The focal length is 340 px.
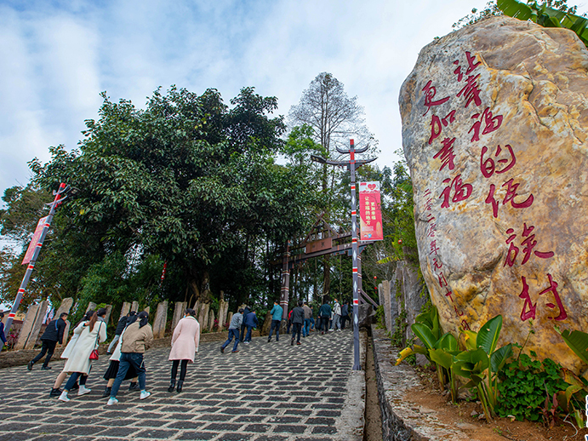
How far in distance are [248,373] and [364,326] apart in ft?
30.8

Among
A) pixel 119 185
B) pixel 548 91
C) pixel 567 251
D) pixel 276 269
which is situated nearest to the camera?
pixel 567 251

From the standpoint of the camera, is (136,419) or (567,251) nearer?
(567,251)

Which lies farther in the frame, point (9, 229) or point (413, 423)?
point (9, 229)

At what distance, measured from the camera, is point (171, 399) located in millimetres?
5419

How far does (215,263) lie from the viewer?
17.3m

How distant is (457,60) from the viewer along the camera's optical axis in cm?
384

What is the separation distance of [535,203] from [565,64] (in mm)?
1512

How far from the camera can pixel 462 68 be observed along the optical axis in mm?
3760

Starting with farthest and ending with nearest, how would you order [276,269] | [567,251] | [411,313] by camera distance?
1. [276,269]
2. [411,313]
3. [567,251]

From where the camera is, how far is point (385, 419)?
140 inches

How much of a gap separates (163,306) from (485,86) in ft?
38.9

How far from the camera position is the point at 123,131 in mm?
13278

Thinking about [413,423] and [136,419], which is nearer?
[413,423]

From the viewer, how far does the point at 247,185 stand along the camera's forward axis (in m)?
14.9

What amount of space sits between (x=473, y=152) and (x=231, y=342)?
37.4ft

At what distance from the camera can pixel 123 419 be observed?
4.51 metres

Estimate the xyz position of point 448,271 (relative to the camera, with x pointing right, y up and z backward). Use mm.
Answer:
(1505, -487, -3206)

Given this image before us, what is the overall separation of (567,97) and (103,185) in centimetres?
1293

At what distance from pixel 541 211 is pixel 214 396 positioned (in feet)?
16.7

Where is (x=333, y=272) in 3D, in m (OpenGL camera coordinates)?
(2.74, -3.46, -23.26)

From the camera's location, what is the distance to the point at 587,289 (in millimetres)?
2230

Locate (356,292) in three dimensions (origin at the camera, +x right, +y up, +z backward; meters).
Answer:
(1.38, -1.56, -7.45)
